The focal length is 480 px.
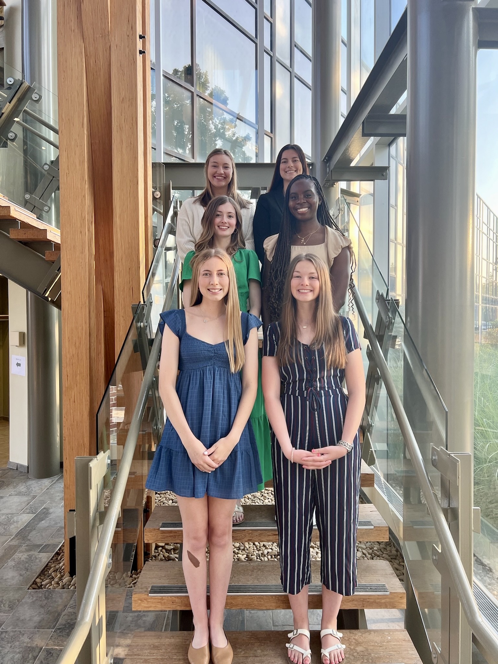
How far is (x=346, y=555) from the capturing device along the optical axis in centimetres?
203

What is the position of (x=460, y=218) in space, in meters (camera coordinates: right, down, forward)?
(1.22, -0.65, 2.77)

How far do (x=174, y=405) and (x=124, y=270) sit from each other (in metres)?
2.15

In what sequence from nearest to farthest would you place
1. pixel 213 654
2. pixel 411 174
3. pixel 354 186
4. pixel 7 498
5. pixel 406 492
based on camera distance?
1. pixel 213 654
2. pixel 406 492
3. pixel 411 174
4. pixel 7 498
5. pixel 354 186

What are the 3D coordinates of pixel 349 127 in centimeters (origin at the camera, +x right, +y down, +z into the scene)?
(108, -220, 516)

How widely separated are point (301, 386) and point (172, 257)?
95.8 inches

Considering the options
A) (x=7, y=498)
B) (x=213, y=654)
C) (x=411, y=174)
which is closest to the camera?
(x=213, y=654)

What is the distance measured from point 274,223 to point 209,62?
9139mm

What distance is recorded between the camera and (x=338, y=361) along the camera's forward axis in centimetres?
211

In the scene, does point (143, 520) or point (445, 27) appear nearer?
point (445, 27)

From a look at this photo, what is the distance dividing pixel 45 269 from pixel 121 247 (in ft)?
6.89

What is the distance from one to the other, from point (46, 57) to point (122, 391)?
7634 mm

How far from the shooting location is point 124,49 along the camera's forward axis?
3652 mm

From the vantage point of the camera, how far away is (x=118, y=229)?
3.85m

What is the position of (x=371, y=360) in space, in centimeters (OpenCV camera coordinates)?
(81, 19, 317)

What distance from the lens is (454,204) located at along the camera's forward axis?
2.76 m

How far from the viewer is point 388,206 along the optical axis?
21.8 feet

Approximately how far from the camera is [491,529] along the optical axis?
11.4 ft

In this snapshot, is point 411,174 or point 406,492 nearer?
point 406,492

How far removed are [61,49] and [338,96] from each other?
4.02 meters

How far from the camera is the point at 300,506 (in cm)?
205

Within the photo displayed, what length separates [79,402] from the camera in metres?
3.89

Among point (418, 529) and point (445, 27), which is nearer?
point (418, 529)
